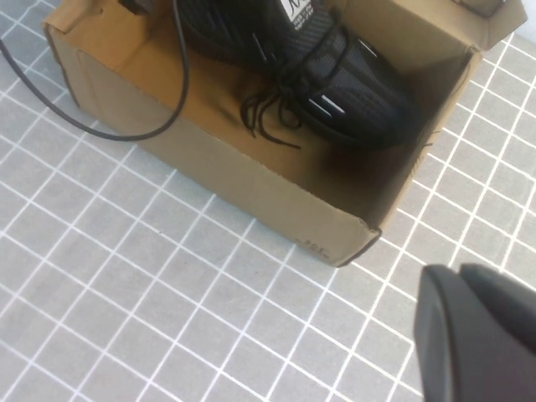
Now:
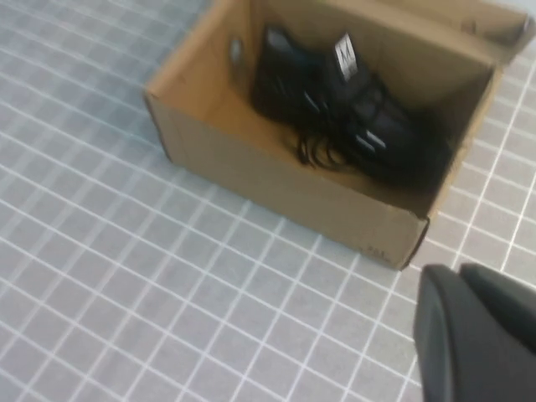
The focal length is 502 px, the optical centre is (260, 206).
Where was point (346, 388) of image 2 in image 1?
[265, 398]
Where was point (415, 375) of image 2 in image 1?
[342, 386]
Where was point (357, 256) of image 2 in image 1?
[292, 247]
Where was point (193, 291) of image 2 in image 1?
[95, 274]
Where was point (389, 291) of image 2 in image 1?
[324, 288]
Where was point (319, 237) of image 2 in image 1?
[253, 221]
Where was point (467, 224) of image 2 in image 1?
[415, 219]
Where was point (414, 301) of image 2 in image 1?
[349, 302]
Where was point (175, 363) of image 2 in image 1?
[67, 362]
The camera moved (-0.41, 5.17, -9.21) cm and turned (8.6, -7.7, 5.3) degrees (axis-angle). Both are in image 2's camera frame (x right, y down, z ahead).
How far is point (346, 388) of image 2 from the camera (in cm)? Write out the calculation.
Match in image 1: (265, 398)
Lens distortion: small
With the camera's turn undone = (265, 398) rotated by (-8.6, 7.7, -5.3) degrees = (359, 489)
Parallax in y = 489 - 388 = 101 px
Pixels from centre = 489 - 206 = 283 px
Depth = (focal length * move down - pixels from centre * move ahead) / parallax = (502 * 5.17 - 283 * (-9.21)) / 101 = (2595.34 - (-2606.43)) / 101 = 5201.77 / 101 = 51.5 cm
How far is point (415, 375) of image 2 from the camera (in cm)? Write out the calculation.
Match in image 1: (342, 386)
Lens distortion: small
With the camera's turn undone = (342, 386) rotated by (-8.6, 7.7, -5.3) degrees = (444, 472)
Parallax in y = 472 - 375 = 97 px
Pixels from centre = 472 - 206 = 266 px
Depth = (focal length * move down - pixels from centre * move ahead) / parallax = (502 * 5.17 - 266 * (-9.21)) / 97 = (2595.34 - (-2449.86)) / 97 = 5045.2 / 97 = 52.0 cm
